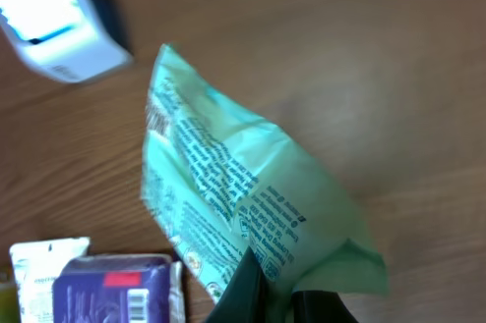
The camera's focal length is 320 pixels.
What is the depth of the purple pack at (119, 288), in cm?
32.3
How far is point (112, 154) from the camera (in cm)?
37.7
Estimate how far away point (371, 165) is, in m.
0.324
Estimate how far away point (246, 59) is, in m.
0.354
